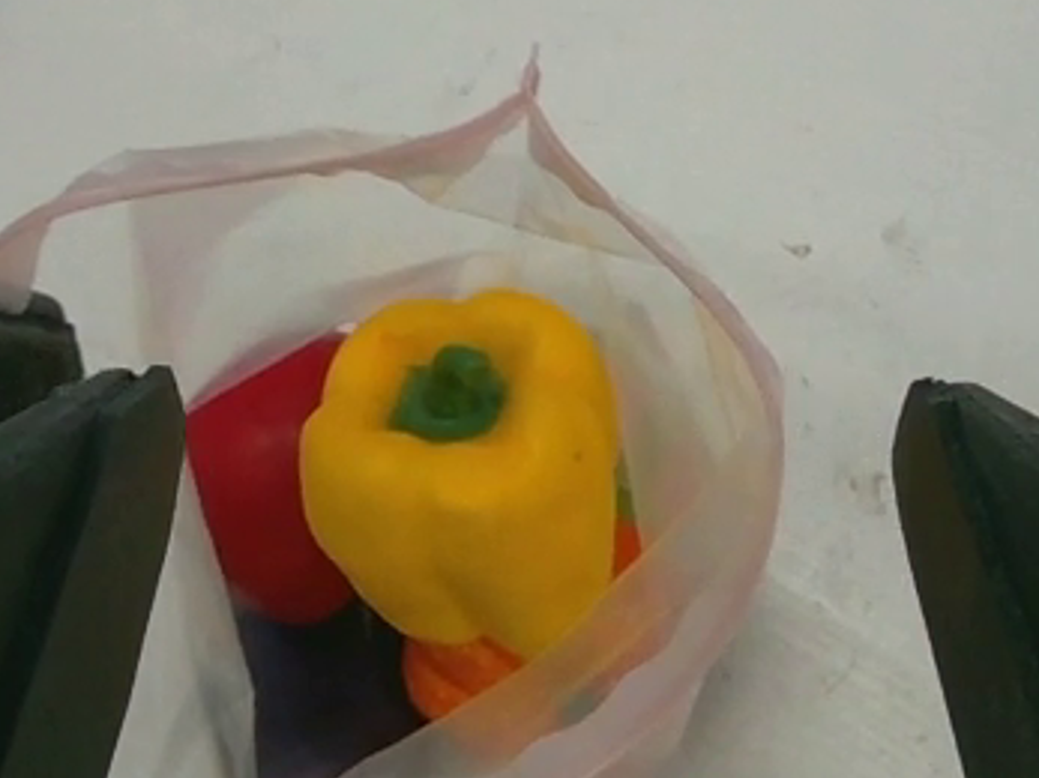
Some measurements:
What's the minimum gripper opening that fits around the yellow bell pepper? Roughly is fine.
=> 71mm
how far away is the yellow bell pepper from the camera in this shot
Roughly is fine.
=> 283mm
